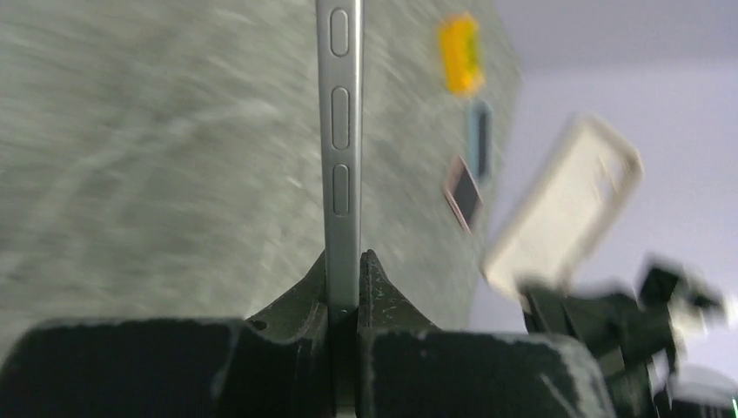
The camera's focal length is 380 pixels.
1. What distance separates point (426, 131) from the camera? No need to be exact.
56 centimeters
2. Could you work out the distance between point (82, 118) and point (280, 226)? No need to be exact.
18 centimeters
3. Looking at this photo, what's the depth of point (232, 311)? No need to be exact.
34 centimeters
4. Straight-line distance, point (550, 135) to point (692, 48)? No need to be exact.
28 centimeters
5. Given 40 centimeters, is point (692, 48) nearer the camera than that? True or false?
False
